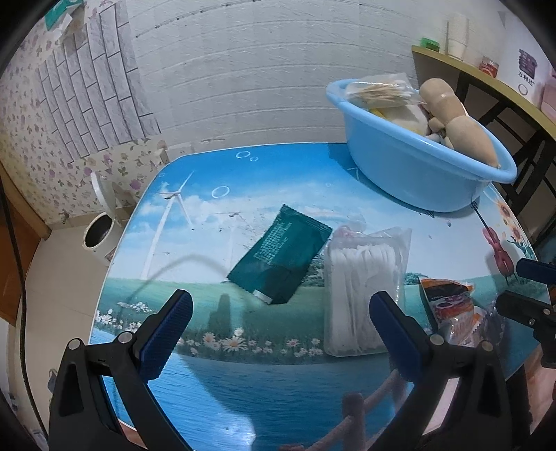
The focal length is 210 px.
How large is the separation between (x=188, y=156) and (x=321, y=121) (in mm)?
524

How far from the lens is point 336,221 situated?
0.659 feet

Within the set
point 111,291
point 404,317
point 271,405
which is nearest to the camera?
point 404,317

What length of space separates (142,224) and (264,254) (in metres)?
0.16

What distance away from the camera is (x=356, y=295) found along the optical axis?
12.6 centimetres

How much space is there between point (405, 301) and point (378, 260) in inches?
1.93

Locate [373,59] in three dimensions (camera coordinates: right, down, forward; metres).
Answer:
(0.293, -0.537, 0.454)

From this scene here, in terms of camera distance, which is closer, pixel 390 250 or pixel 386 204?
pixel 390 250

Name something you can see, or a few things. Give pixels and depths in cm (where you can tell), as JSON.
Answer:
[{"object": "dark green packet", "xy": [281, 256], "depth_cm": 17.1}, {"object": "white bin", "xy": [99, 232], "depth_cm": 80.1}, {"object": "orange snack packet", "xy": [451, 305], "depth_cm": 11.2}, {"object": "dark shelf", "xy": [487, 90]}, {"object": "blue basin", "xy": [410, 162], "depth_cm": 15.4}]

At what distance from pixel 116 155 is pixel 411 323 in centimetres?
105.3

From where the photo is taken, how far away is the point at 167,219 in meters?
0.22

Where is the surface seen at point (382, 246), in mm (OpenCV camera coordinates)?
(73, 11, 139)

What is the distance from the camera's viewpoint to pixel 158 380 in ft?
0.38

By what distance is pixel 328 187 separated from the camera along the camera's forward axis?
232 mm

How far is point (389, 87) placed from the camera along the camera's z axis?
15.4 centimetres

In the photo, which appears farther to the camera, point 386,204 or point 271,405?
point 386,204

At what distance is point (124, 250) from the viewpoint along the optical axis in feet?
0.64

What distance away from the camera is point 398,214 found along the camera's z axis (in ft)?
0.66
